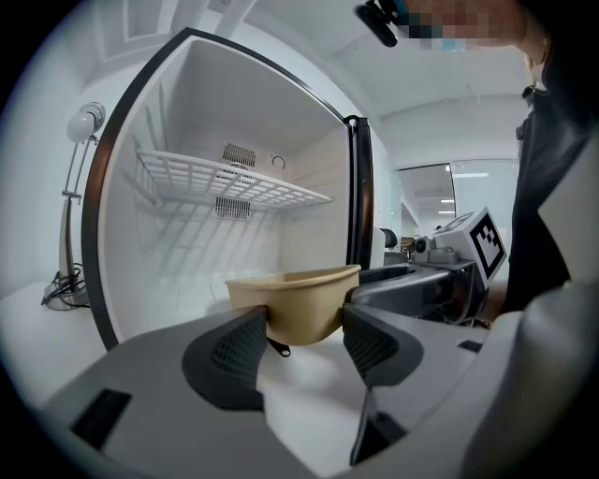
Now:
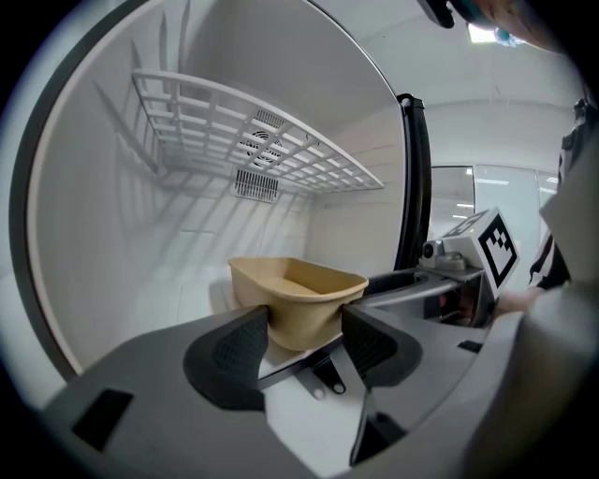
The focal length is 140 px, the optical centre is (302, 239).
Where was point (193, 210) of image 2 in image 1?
[184, 231]
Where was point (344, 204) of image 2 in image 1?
[306, 216]
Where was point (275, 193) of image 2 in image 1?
[248, 212]
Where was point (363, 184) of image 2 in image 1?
[315, 200]
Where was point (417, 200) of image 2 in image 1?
[360, 208]
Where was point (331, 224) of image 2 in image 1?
[297, 233]
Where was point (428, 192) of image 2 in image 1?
[371, 200]
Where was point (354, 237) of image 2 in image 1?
[314, 243]
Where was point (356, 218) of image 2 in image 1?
[314, 227]
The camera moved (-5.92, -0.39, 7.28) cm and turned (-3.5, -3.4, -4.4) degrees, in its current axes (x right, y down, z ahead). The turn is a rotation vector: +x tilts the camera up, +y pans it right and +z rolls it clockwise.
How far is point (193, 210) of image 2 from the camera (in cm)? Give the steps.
In image 1: (184, 231)
Lens distortion: too large to triangulate
Depth by eye ≈ 20.2 cm
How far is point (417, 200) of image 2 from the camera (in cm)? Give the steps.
In image 1: (360, 208)
Lens distortion: too large to triangulate
Depth by eye ≈ 21.2 cm
